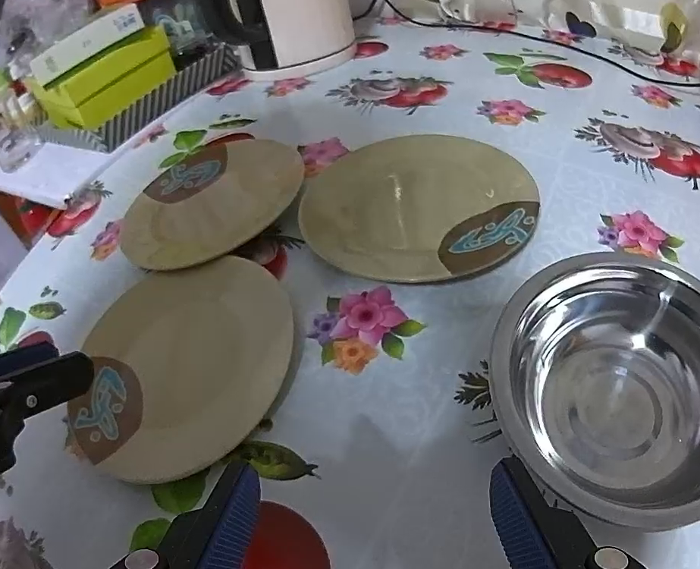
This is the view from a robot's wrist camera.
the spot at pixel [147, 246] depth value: 0.31 meters
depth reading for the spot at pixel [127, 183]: 0.42 meters
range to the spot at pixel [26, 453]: 0.23 meters
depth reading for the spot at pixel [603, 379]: 0.19 meters
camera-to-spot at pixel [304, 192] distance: 0.34 meters
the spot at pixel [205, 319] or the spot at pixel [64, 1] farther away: the spot at pixel [64, 1]
